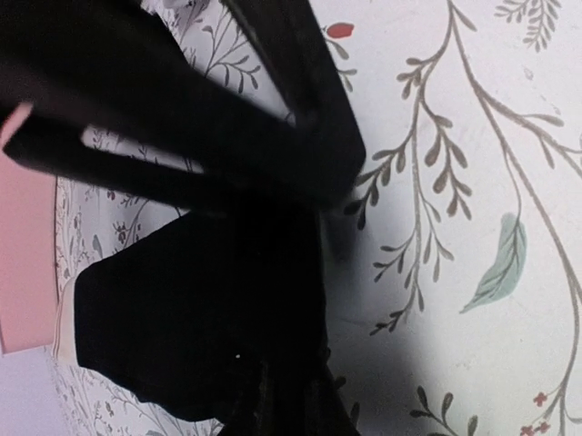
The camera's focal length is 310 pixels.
Q: i need the depth for the spot at (125, 335)
In centimeters, please.
A: 14.9 cm
Q: I'm checking: the spot at (323, 357) further than 18 cm from the camera?
A: no
Q: Does the spot at (426, 311) fall at a range of less than 10 cm from the camera?
A: yes
Q: distance from camera to the spot at (492, 139)? In centimeters, please.
A: 6.8 cm
Q: Can you see whether the spot at (137, 67) or the spot at (61, 388) is farther from the camera?
A: the spot at (61, 388)
